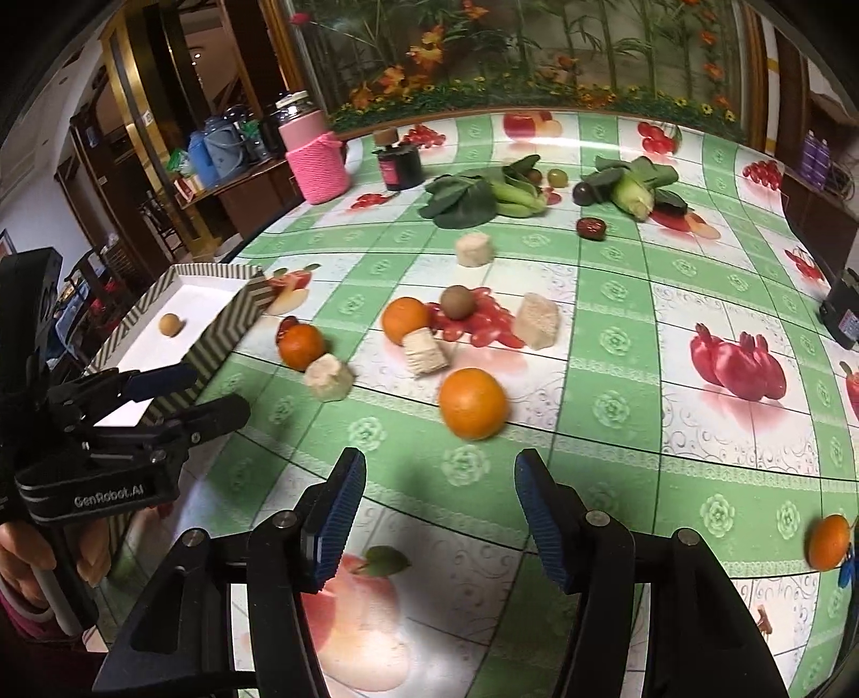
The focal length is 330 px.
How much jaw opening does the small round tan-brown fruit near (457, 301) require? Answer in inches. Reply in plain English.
The width of the small round tan-brown fruit near (457, 301) is 0.9 inches.
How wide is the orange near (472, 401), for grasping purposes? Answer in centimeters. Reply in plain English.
The true width of the orange near (472, 401) is 3.0 centimeters.
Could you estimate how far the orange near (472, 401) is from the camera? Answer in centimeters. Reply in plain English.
Measured from the camera, the orange near (472, 401) is 14.5 centimeters away.
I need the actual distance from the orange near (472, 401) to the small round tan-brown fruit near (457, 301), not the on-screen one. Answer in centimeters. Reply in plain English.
From the orange near (472, 401) to the small round tan-brown fruit near (457, 301) it is 8.1 centimeters.
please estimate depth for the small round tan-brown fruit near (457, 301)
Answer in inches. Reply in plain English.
From the lens, the small round tan-brown fruit near (457, 301) is about 8.0 inches away.
